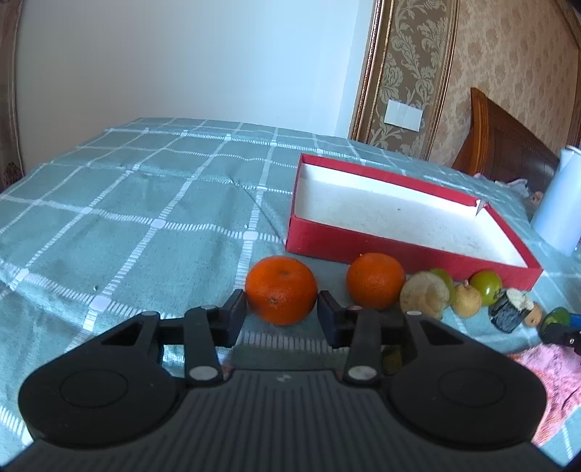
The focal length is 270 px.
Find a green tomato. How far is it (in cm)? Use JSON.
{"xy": [487, 282], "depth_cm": 18.7}
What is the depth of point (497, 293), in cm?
17.8
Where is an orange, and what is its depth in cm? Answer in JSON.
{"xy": [281, 285], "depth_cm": 14.1}
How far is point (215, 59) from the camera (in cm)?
70.2
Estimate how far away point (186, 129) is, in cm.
53.0
